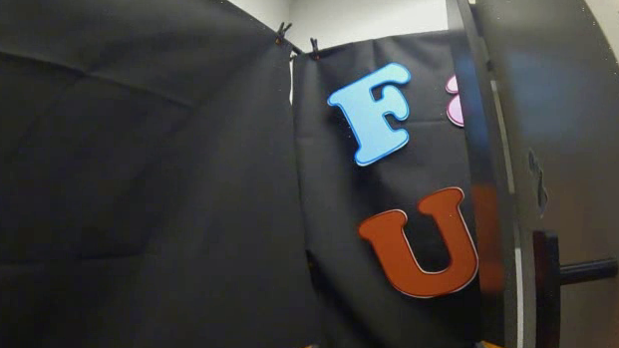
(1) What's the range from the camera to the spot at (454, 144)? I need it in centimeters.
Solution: 88.5cm.
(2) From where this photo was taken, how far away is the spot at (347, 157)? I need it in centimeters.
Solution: 101.5cm.
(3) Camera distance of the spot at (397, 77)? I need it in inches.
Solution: 38.9in.
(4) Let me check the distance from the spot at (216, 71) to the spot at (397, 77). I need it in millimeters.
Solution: 566mm.
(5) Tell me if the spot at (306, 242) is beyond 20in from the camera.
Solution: Yes.
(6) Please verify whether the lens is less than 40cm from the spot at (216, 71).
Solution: No.
